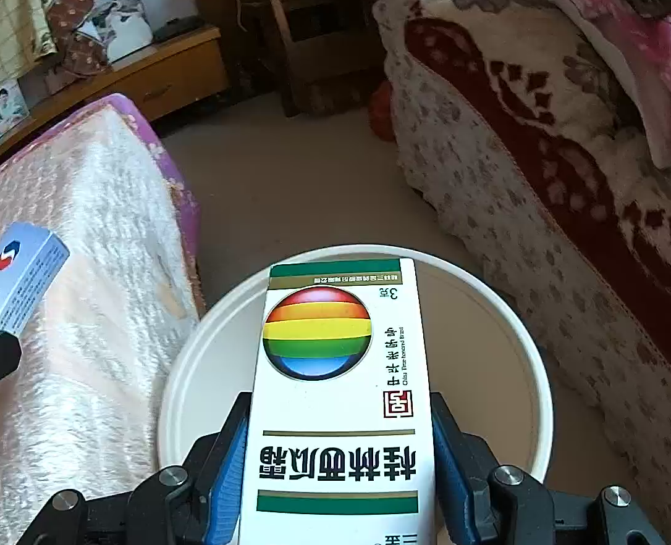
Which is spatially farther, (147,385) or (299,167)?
(299,167)

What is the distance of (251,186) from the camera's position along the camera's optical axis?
3.471 feet

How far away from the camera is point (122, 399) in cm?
22.2

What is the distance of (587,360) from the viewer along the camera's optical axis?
44.0cm

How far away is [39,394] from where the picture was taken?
0.527 ft

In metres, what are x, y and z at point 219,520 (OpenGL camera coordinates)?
(-0.025, -0.052, -0.065)

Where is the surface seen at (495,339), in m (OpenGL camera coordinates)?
(0.116, -0.047, -0.256)

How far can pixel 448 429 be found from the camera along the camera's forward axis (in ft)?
0.291

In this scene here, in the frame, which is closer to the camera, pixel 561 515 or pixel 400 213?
pixel 561 515

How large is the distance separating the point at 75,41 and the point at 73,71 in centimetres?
12.2

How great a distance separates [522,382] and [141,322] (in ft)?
1.053

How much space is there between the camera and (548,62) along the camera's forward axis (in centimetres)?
34.8

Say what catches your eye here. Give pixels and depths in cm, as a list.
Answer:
- white medicine box (342, 412): 9.4 cm

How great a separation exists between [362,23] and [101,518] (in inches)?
58.98

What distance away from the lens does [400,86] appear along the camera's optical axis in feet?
2.283

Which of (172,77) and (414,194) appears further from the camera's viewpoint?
(172,77)

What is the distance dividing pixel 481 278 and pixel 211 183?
0.830 meters

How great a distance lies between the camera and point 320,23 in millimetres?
1163
